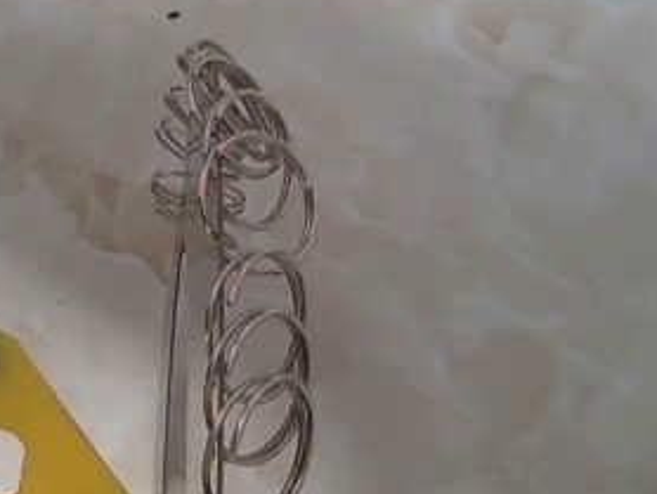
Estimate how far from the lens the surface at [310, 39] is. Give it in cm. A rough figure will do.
27 cm

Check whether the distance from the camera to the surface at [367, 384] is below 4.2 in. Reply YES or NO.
NO

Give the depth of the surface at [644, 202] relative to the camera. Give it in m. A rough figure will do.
0.24 m

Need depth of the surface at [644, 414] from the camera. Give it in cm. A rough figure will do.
22 cm

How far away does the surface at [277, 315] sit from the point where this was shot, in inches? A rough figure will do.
10 in

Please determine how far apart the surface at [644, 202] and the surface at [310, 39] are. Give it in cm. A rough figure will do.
10 cm

